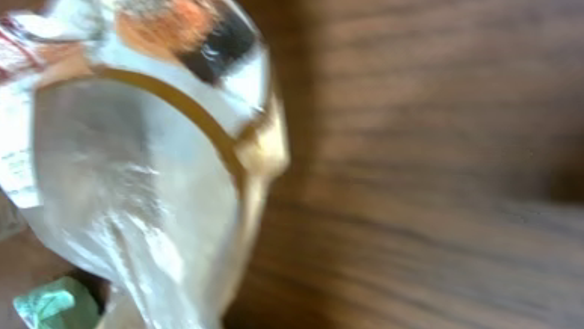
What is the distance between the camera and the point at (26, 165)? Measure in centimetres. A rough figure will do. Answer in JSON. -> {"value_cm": 14}
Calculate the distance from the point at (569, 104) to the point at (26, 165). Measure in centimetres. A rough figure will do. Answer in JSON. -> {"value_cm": 14}
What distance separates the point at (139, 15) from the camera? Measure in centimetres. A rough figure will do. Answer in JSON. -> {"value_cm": 12}
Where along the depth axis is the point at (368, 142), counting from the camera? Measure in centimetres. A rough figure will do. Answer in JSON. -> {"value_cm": 13}
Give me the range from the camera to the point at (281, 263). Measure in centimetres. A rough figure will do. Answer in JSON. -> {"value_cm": 17}
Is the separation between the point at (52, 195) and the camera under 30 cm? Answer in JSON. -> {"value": true}
